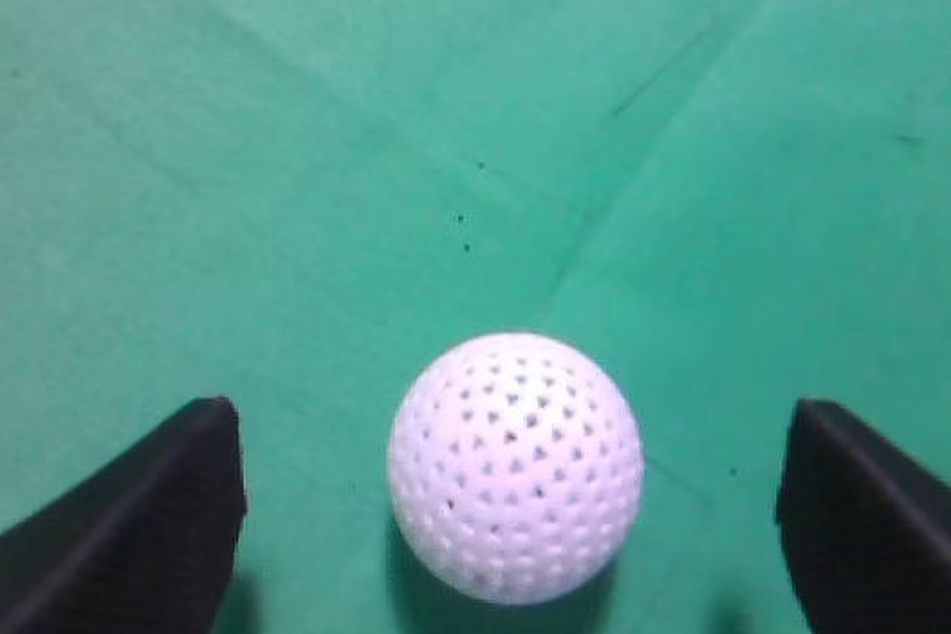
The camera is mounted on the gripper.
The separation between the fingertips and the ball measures 0.3 cm.
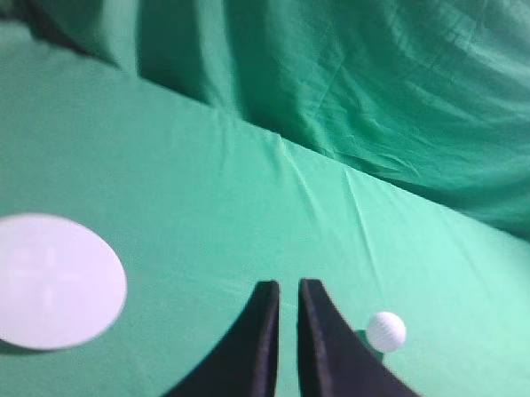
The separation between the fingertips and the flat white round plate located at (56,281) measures 27.8 cm.
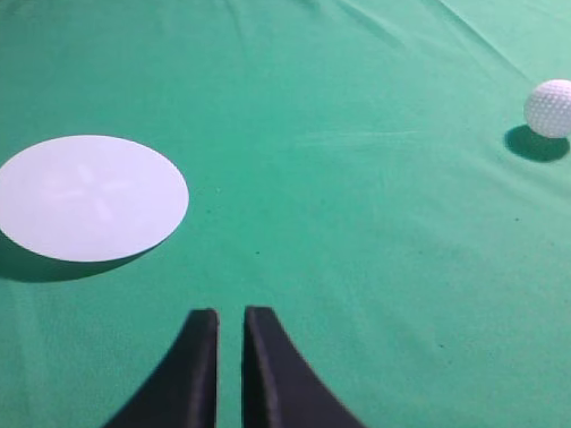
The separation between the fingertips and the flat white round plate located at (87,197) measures 23.8 cm.
